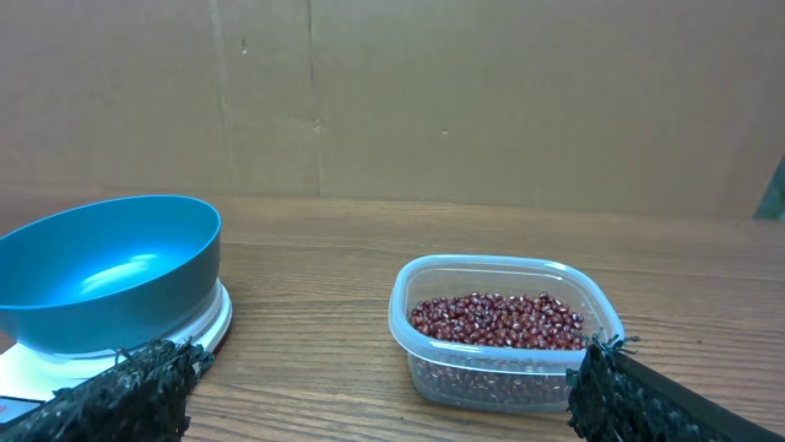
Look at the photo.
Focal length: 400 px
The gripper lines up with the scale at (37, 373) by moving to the left.
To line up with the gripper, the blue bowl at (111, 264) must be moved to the right in this image.
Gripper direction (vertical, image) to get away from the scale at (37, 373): up.
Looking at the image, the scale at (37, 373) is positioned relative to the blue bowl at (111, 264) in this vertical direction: down.
